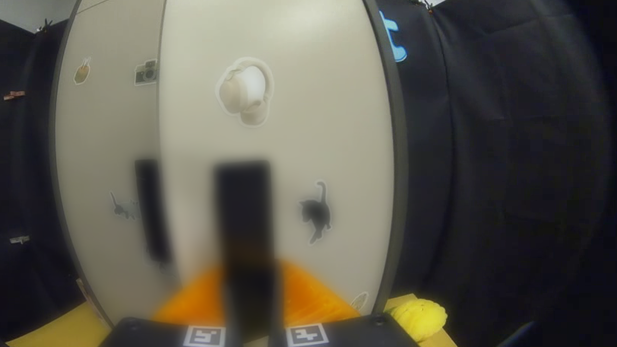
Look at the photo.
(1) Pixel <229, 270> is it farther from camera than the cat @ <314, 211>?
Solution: No
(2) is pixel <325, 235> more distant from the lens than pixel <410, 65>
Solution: No
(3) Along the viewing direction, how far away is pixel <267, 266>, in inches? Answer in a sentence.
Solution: Pixel <267, 266> sits about 4.4 inches away.
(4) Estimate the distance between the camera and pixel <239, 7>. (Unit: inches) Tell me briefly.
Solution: About 4.5 inches from the camera.
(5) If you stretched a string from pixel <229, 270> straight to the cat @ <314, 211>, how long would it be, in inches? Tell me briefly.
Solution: Roughly 3.0 inches.
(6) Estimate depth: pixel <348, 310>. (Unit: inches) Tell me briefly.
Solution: About 3.2 inches.
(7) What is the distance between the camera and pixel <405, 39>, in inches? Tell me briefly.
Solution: 31.7 inches, roughly.
